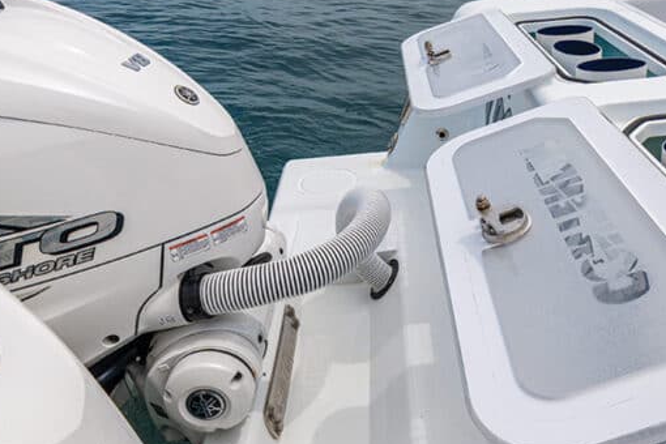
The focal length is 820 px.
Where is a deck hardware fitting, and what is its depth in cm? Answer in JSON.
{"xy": [282, 375], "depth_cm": 148.4}
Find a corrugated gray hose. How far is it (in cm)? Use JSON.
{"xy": [310, 264], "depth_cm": 137.7}
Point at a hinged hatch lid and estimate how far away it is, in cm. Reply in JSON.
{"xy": [601, 295], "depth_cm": 89.6}
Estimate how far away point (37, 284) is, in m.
1.170
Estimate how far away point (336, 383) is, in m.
1.514
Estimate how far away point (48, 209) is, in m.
1.158
